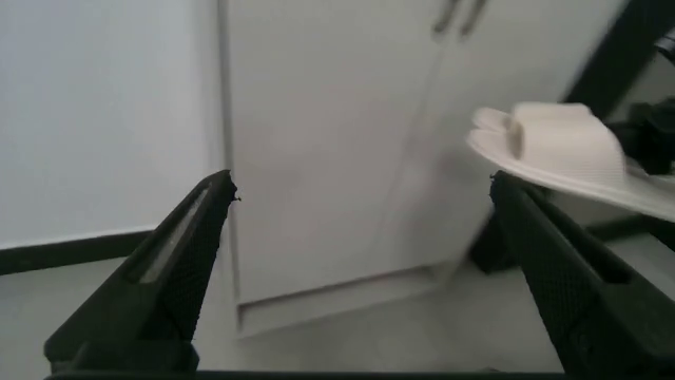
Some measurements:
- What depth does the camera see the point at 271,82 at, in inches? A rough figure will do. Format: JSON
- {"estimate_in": 15}
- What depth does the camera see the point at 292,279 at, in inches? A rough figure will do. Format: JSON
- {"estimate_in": 26}
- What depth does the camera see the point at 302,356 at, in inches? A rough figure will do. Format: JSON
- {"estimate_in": 29}
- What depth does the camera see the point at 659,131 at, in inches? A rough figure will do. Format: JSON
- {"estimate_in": 13}
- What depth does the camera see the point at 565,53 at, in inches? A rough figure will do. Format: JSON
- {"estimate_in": 22}
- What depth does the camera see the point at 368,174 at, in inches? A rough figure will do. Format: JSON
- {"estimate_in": 22}
